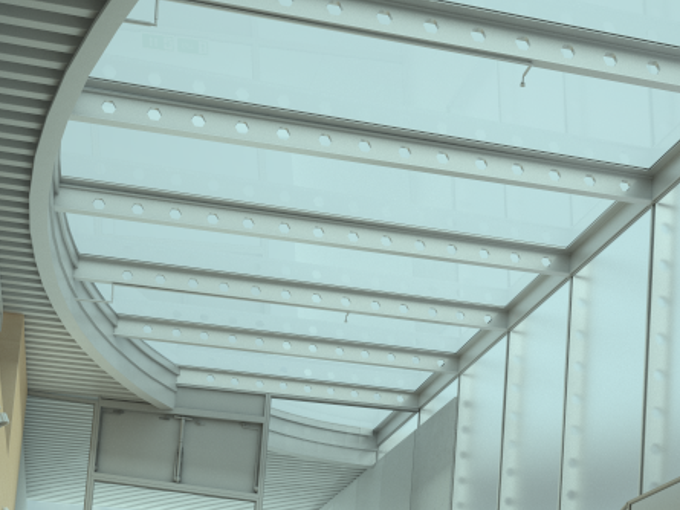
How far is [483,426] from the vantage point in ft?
46.1

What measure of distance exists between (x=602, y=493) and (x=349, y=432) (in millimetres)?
6458

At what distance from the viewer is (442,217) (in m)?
11.8

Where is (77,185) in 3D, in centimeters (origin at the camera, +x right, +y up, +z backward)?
(-211, 49, -1150)

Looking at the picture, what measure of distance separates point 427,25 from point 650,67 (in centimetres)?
156

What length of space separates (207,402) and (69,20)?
866 centimetres

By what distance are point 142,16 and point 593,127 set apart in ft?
10.7

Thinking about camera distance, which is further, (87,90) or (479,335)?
(479,335)

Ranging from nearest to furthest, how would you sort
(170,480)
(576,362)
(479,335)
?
(576,362)
(479,335)
(170,480)

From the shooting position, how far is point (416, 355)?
603 inches

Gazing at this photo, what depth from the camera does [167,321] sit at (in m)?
14.7

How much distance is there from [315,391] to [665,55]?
8.56m

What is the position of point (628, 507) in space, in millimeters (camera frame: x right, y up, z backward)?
(1381, -1166, -6142)

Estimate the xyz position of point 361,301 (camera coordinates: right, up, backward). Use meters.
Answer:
(0.21, -0.46, -13.55)

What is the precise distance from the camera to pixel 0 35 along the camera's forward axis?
834cm

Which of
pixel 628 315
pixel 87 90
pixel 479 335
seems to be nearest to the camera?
pixel 87 90

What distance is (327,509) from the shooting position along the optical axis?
1616 centimetres

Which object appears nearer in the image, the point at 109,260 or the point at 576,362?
the point at 576,362

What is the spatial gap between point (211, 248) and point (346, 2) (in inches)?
176

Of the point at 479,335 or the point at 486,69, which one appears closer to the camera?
the point at 486,69

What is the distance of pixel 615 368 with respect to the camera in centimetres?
1077

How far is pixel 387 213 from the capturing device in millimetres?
11722

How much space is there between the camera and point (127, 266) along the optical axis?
1313cm
